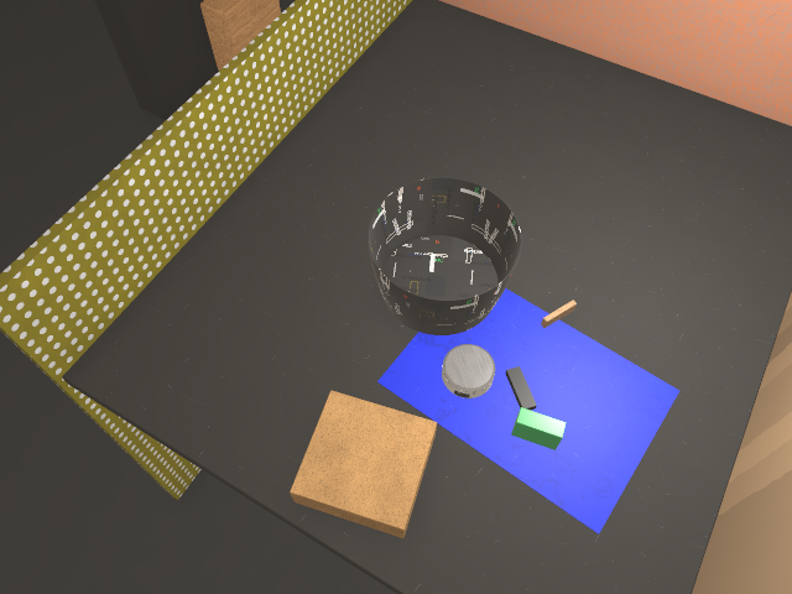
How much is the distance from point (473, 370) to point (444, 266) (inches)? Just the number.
8.8
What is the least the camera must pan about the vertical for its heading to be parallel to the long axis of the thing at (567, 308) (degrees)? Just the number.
57
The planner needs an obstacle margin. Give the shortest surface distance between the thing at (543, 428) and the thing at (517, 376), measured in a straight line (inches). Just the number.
0.6
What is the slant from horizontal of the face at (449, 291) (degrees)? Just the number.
0
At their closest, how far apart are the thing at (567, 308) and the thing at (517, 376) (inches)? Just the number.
3.7
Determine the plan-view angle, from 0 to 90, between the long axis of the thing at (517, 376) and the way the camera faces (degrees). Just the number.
17
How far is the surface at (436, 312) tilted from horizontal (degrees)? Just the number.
84
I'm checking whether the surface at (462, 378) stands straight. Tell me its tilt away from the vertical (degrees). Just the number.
89
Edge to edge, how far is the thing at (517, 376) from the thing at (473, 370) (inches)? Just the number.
0.8
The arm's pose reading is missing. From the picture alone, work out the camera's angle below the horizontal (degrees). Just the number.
58
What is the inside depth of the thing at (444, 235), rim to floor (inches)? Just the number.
5.4
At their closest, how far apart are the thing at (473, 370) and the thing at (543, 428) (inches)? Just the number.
2.5
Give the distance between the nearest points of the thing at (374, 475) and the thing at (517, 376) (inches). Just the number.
5.7
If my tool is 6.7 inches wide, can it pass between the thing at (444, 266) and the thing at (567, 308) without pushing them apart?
No
